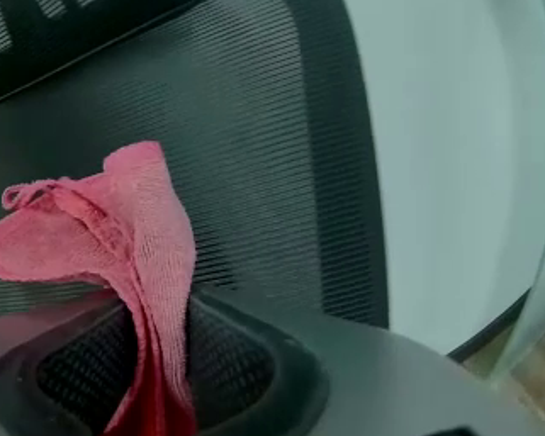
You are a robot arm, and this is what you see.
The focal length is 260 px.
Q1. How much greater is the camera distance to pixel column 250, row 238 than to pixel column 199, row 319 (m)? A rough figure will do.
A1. About 0.11 m.

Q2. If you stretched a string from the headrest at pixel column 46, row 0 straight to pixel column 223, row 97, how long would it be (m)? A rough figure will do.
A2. About 0.16 m.

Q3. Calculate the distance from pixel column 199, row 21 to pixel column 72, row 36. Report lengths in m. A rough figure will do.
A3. About 0.10 m.

